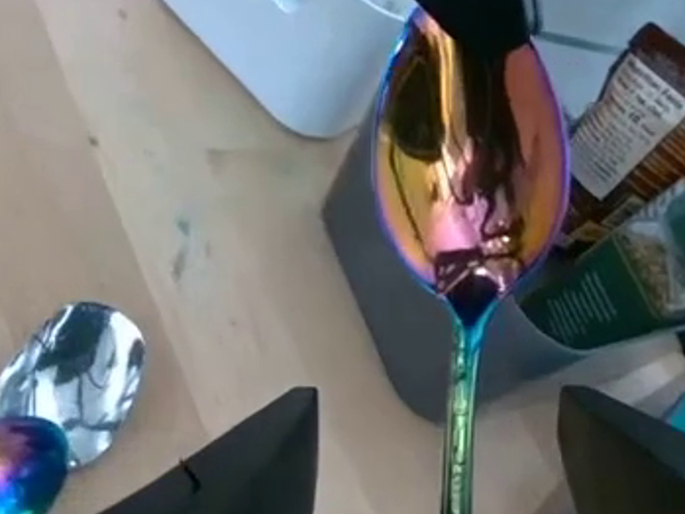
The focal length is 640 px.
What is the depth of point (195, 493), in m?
0.07
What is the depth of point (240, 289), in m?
0.25
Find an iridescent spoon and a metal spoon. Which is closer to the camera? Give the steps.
Iridescent spoon: at (472, 173), depth ≈ 10.7 cm
Metal spoon: at (69, 379), depth ≈ 18.1 cm
Compare the depths: 10.7 < 18.1
Closer: iridescent spoon
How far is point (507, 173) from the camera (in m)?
0.11
